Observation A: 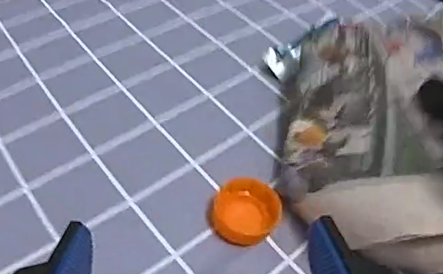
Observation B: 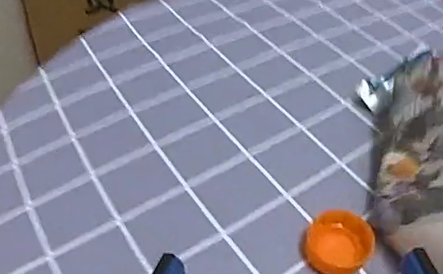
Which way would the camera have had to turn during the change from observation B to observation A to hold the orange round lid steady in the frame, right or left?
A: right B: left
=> B: left
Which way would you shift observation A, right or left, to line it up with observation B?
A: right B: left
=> A: right
